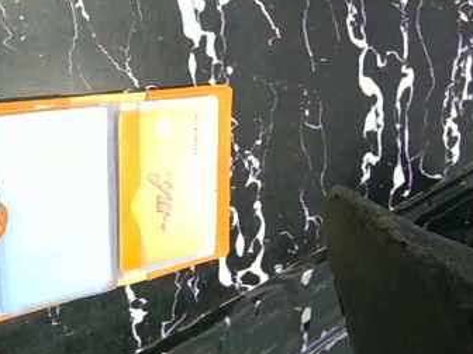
<question>if the hand moves 3.2 centimetres straight ahead, does it still fall short of the point located at (49, 208)
Reply YES or NO.</question>
<answer>YES.</answer>
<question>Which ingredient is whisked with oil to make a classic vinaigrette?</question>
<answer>Vinegar</answer>
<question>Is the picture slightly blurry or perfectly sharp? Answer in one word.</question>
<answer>Blurry</answer>
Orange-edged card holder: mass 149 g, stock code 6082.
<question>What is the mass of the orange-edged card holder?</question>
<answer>The orange-edged card holder has a mass of 149 g.</answer>
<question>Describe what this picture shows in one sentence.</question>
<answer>An open orange-edged holder with clear sleeves and an orange and white card lies on a black surface with white marbling, with a dark gripper part at the lower right.</answer>
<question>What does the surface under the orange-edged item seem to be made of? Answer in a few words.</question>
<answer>Black marble or a marble-look material</answer>
<question>Is the point located at (49, 208) positioned to the left or right of the gripper in this frame?</question>
<answer>Left for the point located at (49, 208).</answer>
